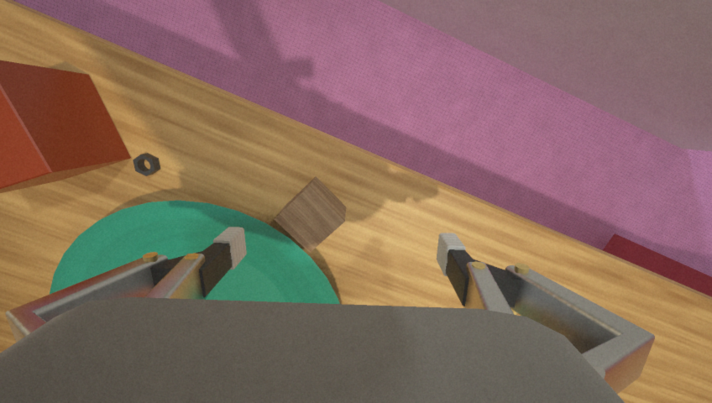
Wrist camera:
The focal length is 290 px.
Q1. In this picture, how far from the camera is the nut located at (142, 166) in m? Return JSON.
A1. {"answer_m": 0.196}

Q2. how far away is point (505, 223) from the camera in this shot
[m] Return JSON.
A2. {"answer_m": 0.211}

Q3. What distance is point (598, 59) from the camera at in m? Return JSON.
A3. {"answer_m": 0.647}

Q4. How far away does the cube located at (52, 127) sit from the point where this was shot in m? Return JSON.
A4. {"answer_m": 0.151}

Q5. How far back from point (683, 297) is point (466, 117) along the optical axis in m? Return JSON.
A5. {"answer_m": 0.699}

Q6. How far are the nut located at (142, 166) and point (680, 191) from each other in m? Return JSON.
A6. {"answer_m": 1.489}

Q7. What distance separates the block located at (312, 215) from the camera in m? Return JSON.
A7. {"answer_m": 0.177}

